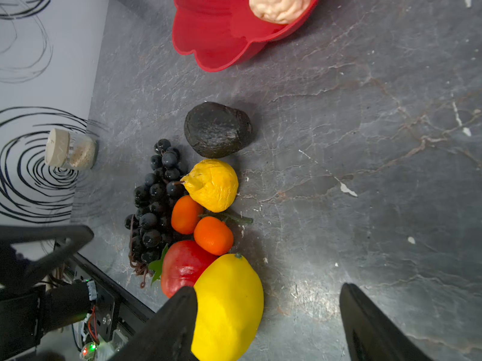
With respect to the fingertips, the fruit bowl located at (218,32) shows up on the left side of the frame.
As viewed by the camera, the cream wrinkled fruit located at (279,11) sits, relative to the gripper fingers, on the right.
